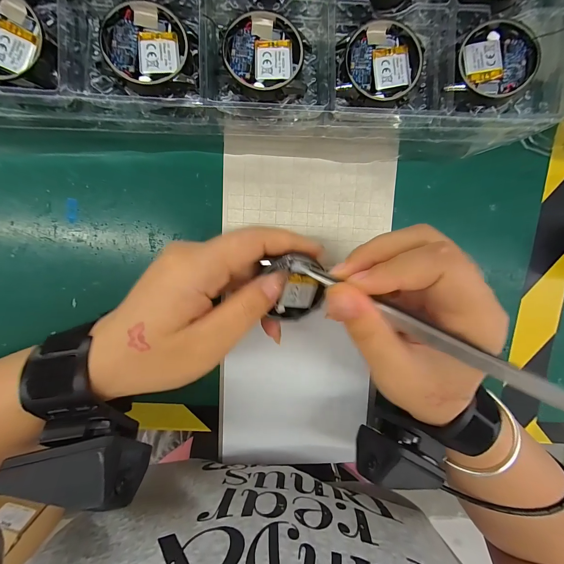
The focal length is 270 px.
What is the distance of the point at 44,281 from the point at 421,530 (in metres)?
0.310

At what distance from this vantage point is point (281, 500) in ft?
0.547

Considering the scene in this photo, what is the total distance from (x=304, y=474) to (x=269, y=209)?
20.2 centimetres

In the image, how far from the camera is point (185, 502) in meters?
0.173

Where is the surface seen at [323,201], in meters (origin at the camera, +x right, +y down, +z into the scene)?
(0.032, -0.061, 0.203)

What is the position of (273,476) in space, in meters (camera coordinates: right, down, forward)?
(-0.006, 0.142, 0.195)

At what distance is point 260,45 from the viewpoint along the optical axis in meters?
0.153

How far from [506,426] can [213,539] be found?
0.653 ft

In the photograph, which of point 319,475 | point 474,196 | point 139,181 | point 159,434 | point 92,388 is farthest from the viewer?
point 159,434

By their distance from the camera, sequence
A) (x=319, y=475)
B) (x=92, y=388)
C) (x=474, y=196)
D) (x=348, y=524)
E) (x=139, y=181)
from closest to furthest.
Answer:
1. (x=92, y=388)
2. (x=348, y=524)
3. (x=139, y=181)
4. (x=474, y=196)
5. (x=319, y=475)

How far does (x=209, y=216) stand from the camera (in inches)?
7.77

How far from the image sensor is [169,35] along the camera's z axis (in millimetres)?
148

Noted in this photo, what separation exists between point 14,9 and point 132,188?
97 millimetres

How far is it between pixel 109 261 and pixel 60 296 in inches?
1.70

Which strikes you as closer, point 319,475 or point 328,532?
point 328,532

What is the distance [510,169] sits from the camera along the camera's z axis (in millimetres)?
211

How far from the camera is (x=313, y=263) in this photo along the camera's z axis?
0.155m

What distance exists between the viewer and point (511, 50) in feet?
0.522

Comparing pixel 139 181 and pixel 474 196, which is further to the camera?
pixel 474 196

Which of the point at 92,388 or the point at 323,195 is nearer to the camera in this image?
the point at 92,388

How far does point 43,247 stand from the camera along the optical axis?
189mm

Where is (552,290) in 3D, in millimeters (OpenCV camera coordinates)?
(230, 7, 227)
